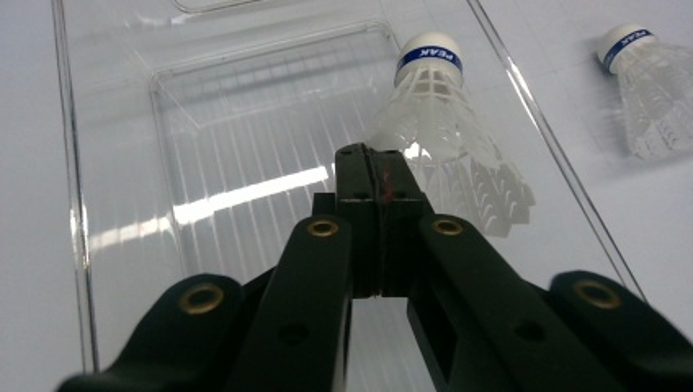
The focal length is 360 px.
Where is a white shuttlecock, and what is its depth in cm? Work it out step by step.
Pixel: (651, 64)
Edges: (635, 25), (678, 149)
Size in pixels = sqrt((678 - 635)**2 + (149 - 25)**2) = 131 px
Real size ~ 7.7 cm
Distance = focal length * real size / size in pixels = 360 * 7.7 / 131 = 21.2 cm
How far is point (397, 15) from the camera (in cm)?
23.2
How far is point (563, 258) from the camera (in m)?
0.187
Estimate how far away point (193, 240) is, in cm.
18.1
